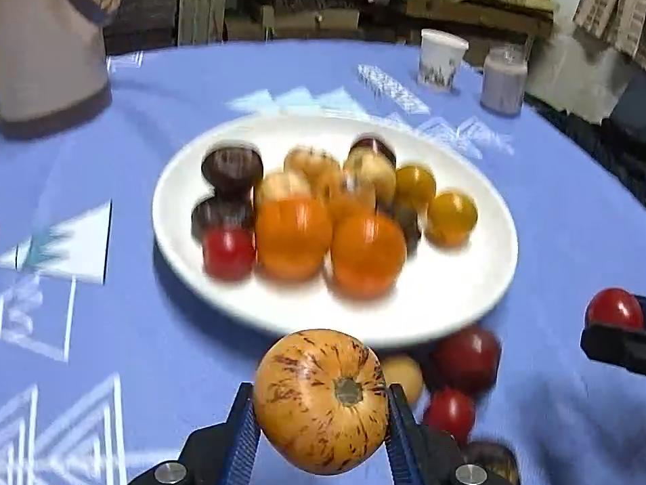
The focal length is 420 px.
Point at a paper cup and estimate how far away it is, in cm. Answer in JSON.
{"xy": [442, 50], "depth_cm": 51.5}
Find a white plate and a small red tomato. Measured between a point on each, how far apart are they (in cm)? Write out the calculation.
White plate: at (442, 291), depth ≈ 27.1 cm
Small red tomato: at (227, 246), depth ≈ 23.8 cm
Gap across the image ≈ 13.8 cm
Depth gap = 27.1 - 23.8 = 3.3 cm
Total distance = √(gap across the image² + depth gap²) = √(13.8² + 3.3²) = 14.2 cm
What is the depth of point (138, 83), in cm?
48.6
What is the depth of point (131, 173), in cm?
34.1
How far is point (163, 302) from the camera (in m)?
0.248
